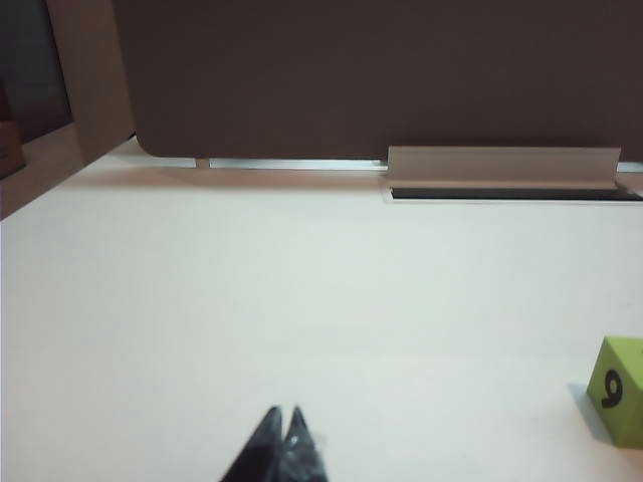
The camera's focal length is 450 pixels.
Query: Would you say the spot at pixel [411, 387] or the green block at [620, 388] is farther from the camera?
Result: the spot at pixel [411, 387]
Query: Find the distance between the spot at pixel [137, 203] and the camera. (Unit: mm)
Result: 661 millimeters
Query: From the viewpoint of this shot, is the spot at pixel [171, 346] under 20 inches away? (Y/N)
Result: Y
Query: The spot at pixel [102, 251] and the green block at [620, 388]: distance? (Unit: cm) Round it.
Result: 51 centimeters
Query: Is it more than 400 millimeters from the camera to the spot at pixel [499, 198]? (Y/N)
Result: Y
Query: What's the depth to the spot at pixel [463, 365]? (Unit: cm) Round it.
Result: 35 centimeters
